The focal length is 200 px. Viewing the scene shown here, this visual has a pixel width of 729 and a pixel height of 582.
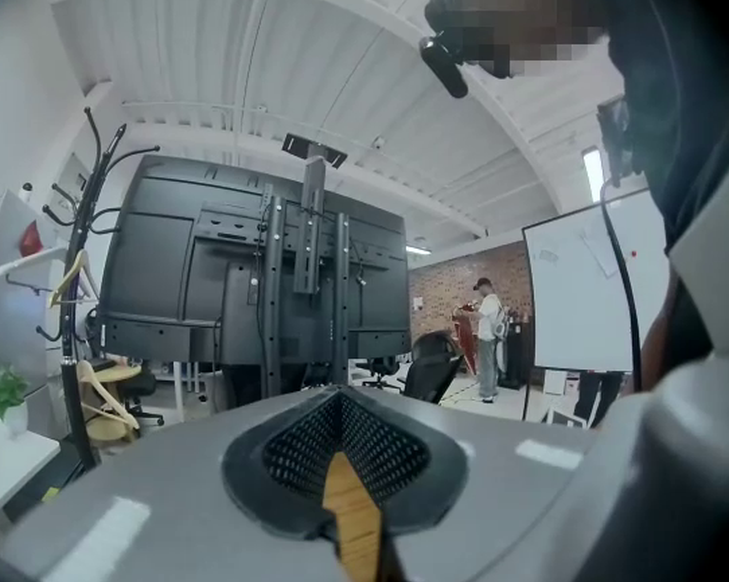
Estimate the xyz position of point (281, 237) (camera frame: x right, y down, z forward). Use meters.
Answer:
(-0.221, -0.146, 0.509)

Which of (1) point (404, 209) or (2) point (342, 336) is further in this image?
(1) point (404, 209)

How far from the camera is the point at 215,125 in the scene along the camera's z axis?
1349 mm

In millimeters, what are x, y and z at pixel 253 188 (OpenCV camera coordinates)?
(-375, -354, 593)

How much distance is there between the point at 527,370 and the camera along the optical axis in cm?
245.6

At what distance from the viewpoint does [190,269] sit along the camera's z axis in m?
0.464

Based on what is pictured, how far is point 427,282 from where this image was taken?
4.387 m

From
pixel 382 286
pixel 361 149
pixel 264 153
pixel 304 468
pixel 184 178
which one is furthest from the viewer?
pixel 361 149

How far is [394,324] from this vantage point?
85.1 centimetres

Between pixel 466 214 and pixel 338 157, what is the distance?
3.272m

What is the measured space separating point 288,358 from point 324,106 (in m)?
1.984

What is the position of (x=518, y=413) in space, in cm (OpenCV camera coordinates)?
(173.7, 134.8, 179.3)

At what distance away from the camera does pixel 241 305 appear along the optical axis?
50.9cm

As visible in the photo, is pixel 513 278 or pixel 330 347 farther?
pixel 513 278

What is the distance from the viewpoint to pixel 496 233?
3933 millimetres

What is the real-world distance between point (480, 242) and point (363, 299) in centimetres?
381.4

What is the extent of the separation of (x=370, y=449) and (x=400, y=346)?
0.777m

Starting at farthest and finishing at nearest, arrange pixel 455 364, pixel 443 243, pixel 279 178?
pixel 443 243 → pixel 455 364 → pixel 279 178

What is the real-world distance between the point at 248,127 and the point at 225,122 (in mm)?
240

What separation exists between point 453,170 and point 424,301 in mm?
2752

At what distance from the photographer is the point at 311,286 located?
22.86 inches

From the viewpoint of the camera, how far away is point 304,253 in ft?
1.915

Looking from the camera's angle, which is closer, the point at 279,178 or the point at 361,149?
the point at 279,178
